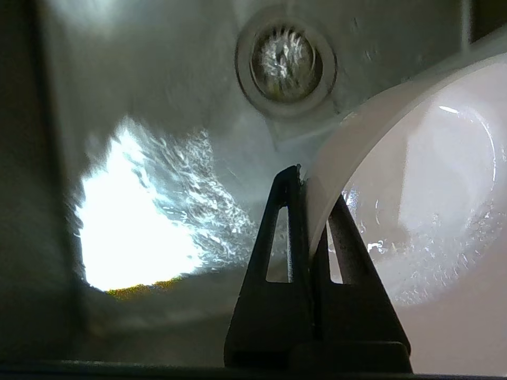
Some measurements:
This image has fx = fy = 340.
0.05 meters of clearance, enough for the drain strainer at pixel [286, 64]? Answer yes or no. no
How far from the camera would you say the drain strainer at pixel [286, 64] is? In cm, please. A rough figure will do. I'd say 37 centimeters.
